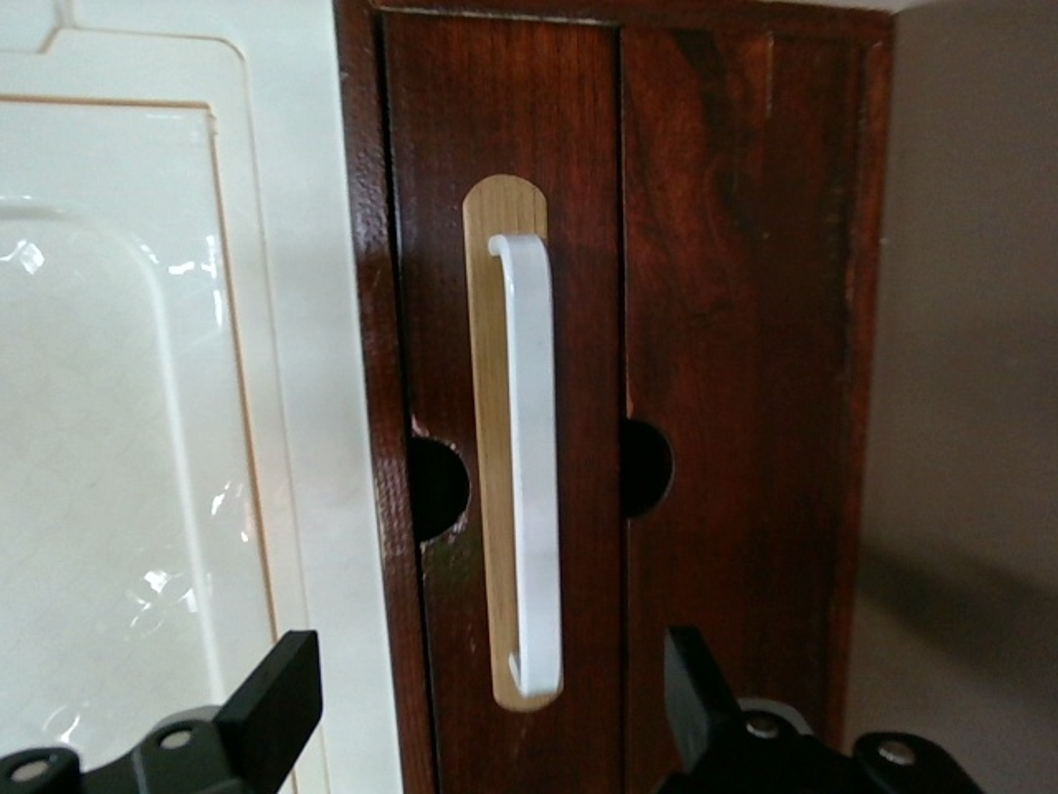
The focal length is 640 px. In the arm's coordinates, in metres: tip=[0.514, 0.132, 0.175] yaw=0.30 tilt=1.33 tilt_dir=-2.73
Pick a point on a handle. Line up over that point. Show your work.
Handle: at (529, 463)
Where the gripper would land: (1024, 527)
Error right in the picture ≈ -0.046 m
Error up in the picture ≈ 0.021 m
Picture right, in the arm's axes = (cos(yaw), sin(yaw)) = (cos(0.30), sin(0.30)) = (0.955, 0.296)
Picture up, in the arm's axes = (-sin(yaw), cos(yaw)) = (-0.296, 0.955)
Move = error right × picture right + error up × picture up = -0.046 × (0.955, 0.296) + 0.021 × (-0.296, 0.955) = (-0.050, 0.006) m
Target = tip + move = (0.514, 0.132) + (-0.050, 0.006) = (0.464, 0.138) m
Distance to move = √((-0.050)² + 0.006²) = 0.050 m
Already lined up (within 0.02 m)? 0.050 ≥ 0.02, so no
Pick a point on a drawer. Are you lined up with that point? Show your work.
Drawer: at (728, 250)
Where the gripper would land: (1024, 527)
Error right in the picture ≈ -0.079 m
Error up in the picture ≈ 0.085 m
Picture right, in the arm's axes = (cos(yaw), sin(yaw)) = (cos(0.30), sin(0.30)) = (0.955, 0.296)
Picture up, in the arm's axes = (-sin(yaw), cos(yaw)) = (-0.296, 0.955)
Move = error right × picture right + error up × picture up = -0.079 × (0.955, 0.296) + 0.085 × (-0.296, 0.955) = (-0.101, 0.058) m
Target = tip + move = (0.514, 0.132) + (-0.101, 0.058) = (0.413, 0.190) m
Distance to move = √((-0.101)² + 0.058²) = 0.116 m
Lined up (within 0.02 m)? 0.116 ≥ 0.02, so no
